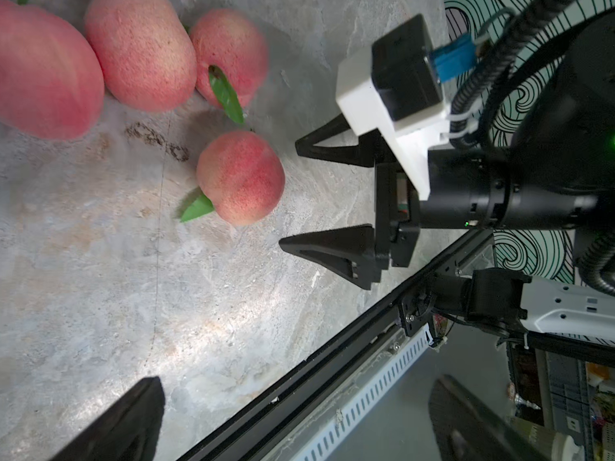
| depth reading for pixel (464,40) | 135 mm |
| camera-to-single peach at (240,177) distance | 232 mm |
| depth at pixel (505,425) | 73 mm |
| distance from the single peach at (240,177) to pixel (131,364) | 183 mm |
